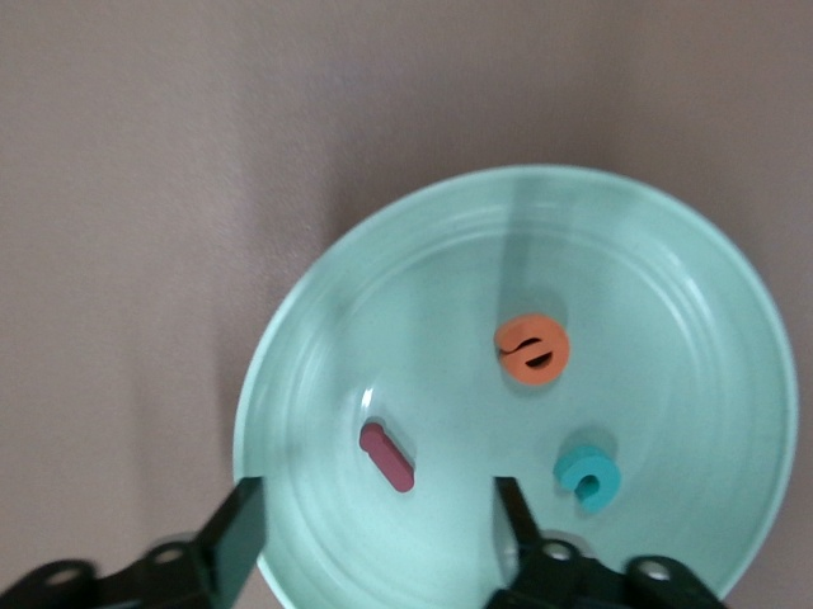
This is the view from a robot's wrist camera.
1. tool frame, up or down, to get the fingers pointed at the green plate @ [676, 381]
Up.
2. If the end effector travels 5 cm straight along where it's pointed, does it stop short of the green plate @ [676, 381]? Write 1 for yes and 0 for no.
0
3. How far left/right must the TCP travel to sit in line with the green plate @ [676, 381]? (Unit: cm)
Right 11.2 cm.
